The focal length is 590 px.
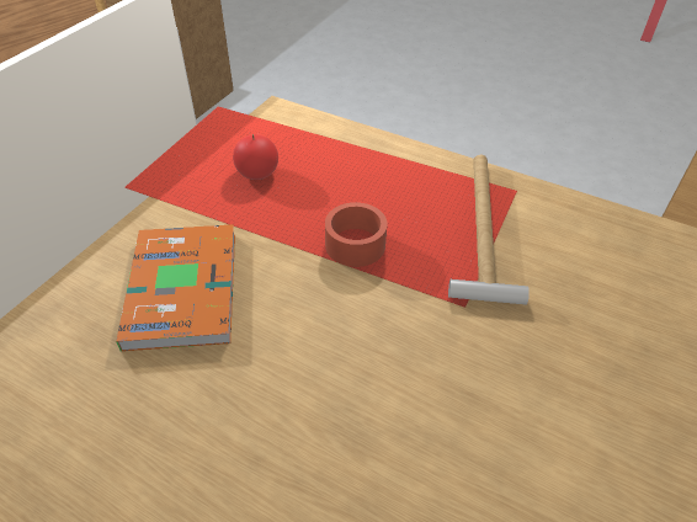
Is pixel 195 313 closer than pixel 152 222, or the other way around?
pixel 195 313

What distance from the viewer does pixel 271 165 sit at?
1.023 meters

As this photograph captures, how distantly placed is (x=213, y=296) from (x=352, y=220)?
0.847ft

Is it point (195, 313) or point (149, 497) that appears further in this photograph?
point (195, 313)

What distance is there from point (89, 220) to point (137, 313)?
0.535m

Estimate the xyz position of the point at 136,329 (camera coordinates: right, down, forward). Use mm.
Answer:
(-287, 92, 795)

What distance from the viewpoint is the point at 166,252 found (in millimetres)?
896

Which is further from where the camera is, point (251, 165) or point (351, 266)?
point (251, 165)

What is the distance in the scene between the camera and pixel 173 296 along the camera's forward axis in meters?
0.837

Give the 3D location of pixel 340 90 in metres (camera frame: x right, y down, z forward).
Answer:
(-0.039, -0.824, 2.883)

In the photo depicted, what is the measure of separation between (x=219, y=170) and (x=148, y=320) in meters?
0.367

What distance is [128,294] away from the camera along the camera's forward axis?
2.747 feet

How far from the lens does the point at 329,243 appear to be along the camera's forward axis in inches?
35.66

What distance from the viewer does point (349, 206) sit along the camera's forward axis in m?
0.936

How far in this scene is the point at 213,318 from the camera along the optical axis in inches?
31.88

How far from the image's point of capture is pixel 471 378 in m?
0.775

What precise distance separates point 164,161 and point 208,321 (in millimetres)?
418
